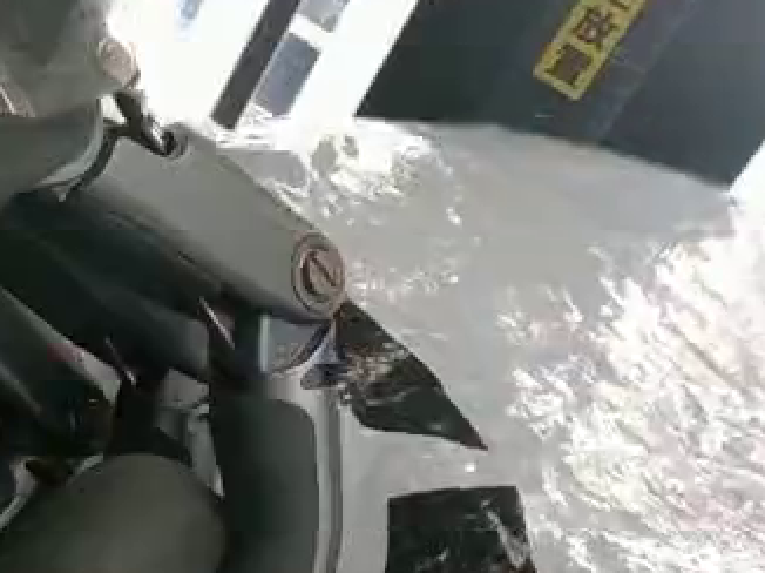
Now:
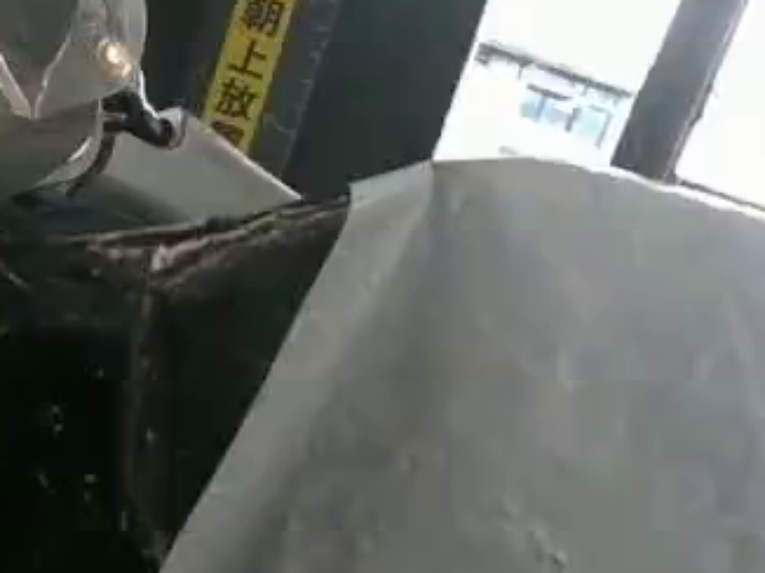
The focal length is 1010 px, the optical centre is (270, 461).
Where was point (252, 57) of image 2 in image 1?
out of view
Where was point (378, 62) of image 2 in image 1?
[751, 17]
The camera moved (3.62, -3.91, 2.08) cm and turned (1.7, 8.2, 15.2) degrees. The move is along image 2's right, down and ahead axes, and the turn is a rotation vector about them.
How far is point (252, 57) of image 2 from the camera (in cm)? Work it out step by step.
Match in image 1: out of view, so can't triangulate
Depth ≈ 37.9 cm
